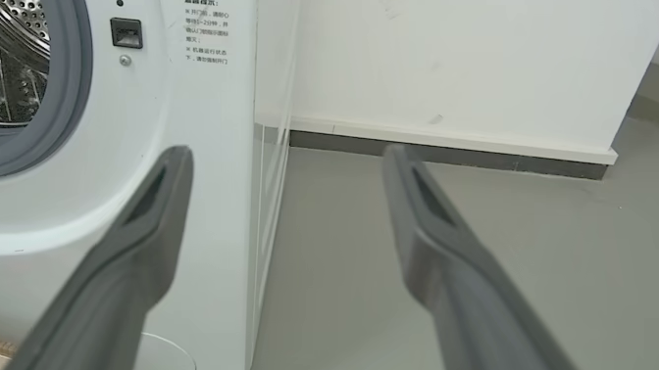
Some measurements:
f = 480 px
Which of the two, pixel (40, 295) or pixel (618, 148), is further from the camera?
Pixel (618, 148)
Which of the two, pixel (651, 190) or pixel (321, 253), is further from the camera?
Pixel (651, 190)
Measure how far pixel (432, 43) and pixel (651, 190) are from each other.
58.7 cm
